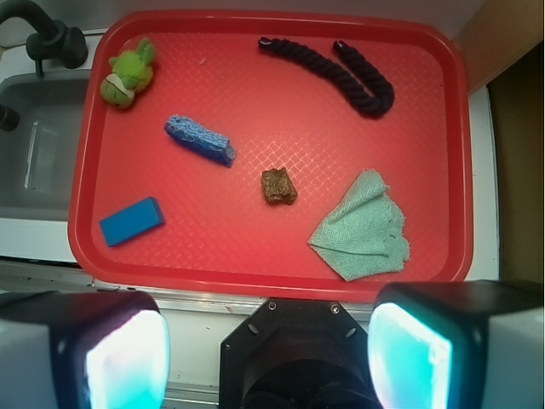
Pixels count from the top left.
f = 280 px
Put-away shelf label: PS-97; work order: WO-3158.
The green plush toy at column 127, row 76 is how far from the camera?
0.323 m
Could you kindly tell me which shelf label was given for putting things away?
The put-away shelf label is PS-97.
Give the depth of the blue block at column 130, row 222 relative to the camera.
0.317 m
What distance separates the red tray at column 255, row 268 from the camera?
0.319 m
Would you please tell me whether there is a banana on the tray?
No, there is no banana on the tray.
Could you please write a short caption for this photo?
A red tray beside a sink holds a dark rope, a pale green cloth, a green toy and a few small blue and brown objects.
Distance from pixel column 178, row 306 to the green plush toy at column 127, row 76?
0.277 m
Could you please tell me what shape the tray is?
The tray is a rectangle with rounded corners.
